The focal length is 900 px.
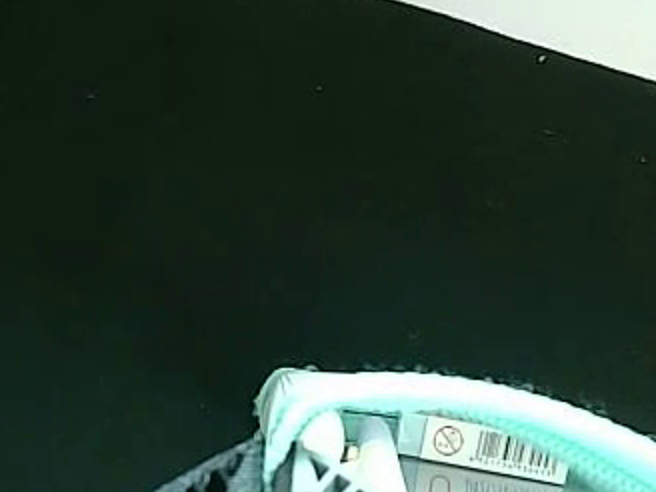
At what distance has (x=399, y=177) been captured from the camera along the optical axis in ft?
1.012

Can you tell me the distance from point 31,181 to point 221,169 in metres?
0.060

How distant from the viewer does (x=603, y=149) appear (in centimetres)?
32.0

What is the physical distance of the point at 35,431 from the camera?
0.269m

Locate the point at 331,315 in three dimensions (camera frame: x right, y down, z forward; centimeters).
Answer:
(0.1, 2.2, 29.1)

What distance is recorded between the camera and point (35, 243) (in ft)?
0.943

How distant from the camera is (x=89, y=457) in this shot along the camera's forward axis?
268 millimetres

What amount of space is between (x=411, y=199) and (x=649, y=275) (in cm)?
8.6

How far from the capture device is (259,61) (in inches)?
12.41

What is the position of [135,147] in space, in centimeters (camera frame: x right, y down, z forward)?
(-6.3, -3.2, 30.1)

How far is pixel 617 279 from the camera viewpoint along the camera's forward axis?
30.6 centimetres

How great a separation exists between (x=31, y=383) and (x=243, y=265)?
0.243 feet

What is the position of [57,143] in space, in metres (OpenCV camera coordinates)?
(-0.087, -0.032, 0.298)

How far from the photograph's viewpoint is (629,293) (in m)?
0.305

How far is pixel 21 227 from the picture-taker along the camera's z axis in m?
0.288

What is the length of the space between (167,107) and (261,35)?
0.042 metres

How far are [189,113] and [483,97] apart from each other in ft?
0.331

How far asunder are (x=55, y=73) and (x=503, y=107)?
5.93 inches
